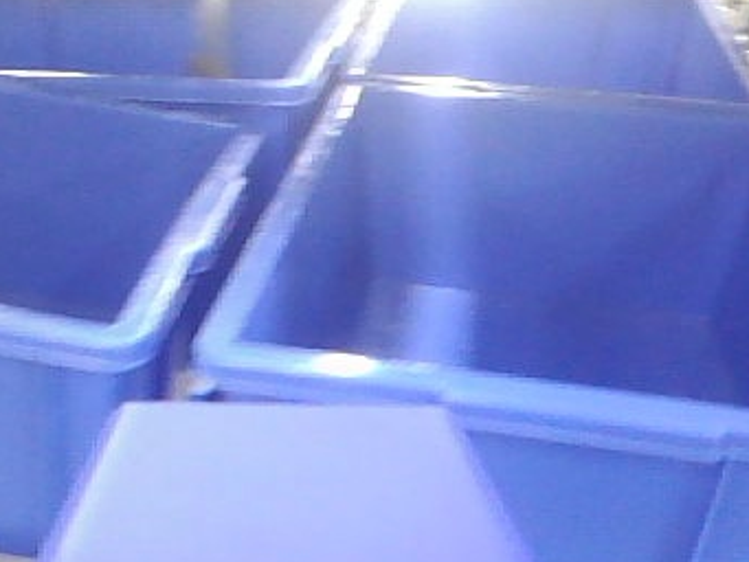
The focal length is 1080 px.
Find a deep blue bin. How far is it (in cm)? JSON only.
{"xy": [719, 418], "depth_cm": 46.0}
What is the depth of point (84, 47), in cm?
108.5
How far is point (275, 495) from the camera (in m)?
0.10
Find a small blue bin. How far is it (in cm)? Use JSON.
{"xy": [512, 31], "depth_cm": 121.5}
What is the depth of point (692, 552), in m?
0.49
